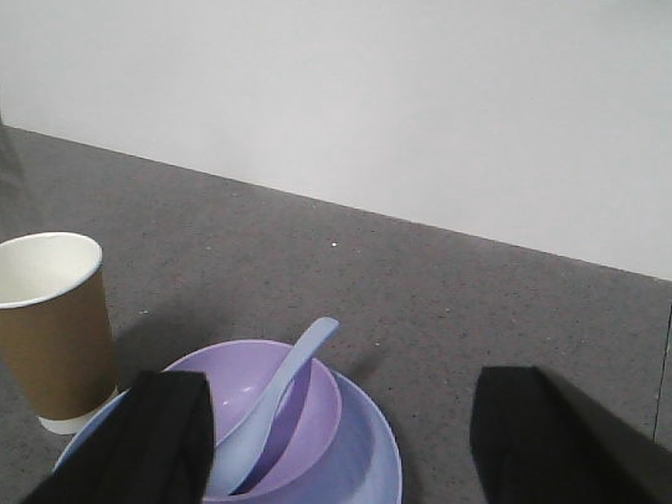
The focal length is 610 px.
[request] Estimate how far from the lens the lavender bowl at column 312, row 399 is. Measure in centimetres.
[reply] about 44.5 centimetres
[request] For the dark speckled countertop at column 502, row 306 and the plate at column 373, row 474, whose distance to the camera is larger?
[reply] the dark speckled countertop
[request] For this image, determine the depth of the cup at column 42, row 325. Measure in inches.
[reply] about 15.7 inches
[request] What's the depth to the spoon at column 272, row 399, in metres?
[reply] about 0.428 metres
